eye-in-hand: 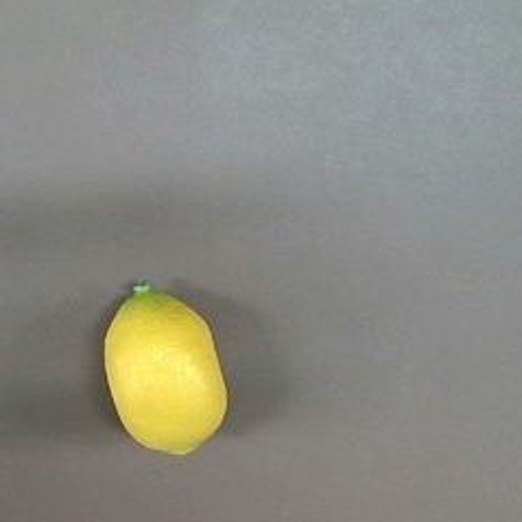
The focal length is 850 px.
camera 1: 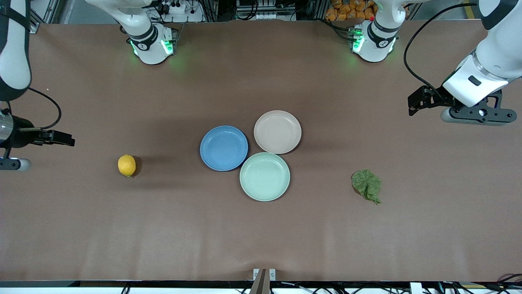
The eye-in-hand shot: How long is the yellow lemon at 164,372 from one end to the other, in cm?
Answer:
Approx. 9.3cm.
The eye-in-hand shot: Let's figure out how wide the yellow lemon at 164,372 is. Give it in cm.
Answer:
Approx. 6.1cm.
